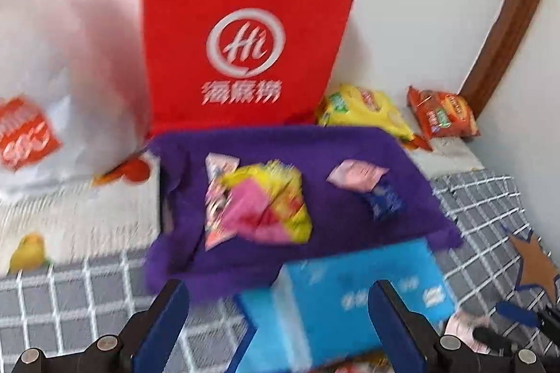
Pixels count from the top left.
> From the image, estimate how long the small pink packet @ (x=356, y=176) really is.
A. 6.2 centimeters
B. 4.0 centimeters
A
> Tell me the distance between the camera and the white plastic bag @ (x=57, y=103).
A. 36.7 centimeters
B. 62.6 centimeters
C. 106.7 centimeters
D. 21.5 centimeters
D
> Calculate the distance from the white plastic bag @ (x=57, y=103) to the purple cloth @ (x=343, y=208).
A. 8.1 centimeters
B. 34.5 centimeters
C. 16.7 centimeters
B
> I want to know how far the small pink packet @ (x=356, y=176) is from the camera.
A. 75.2 centimeters
B. 36.6 centimeters
B
